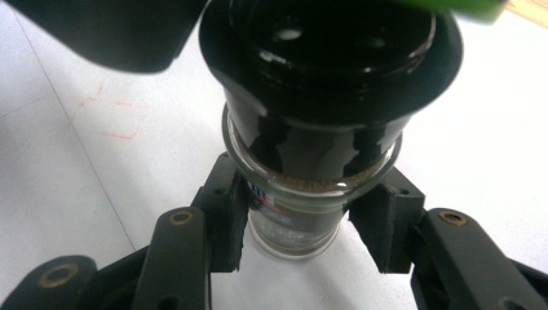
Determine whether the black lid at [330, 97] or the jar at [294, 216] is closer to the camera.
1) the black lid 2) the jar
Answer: 1
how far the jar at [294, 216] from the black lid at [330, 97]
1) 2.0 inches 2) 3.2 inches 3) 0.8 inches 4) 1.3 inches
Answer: 4
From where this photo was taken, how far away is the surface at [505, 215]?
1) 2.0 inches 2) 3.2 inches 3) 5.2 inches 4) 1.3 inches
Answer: 3
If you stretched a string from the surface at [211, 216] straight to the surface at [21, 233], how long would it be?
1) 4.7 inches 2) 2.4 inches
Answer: 1
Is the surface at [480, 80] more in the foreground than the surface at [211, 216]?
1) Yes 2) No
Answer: 2
